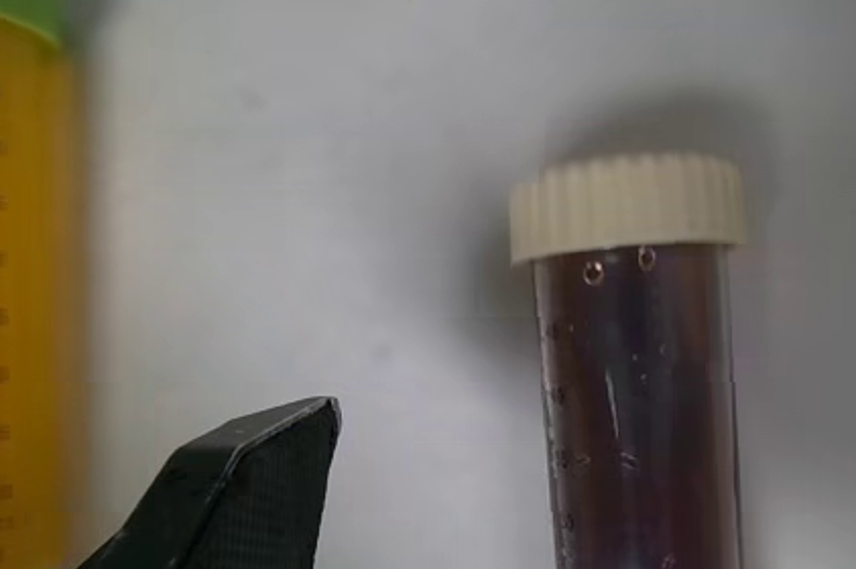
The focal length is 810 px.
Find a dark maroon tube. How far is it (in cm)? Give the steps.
Pixel: (641, 511)
Edge pixels: (549, 497), (739, 494)
Apparent span = √((739 - 549)² + (497 - 494)²) = 190 px
Actual span ≈ 2.8 cm
Distance from the camera = focal length · actual span / apparent span = 810 · 2.8 / 190 = 11.9 cm
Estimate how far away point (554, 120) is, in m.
0.135
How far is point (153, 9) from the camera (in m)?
0.138
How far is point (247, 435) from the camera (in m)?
0.078
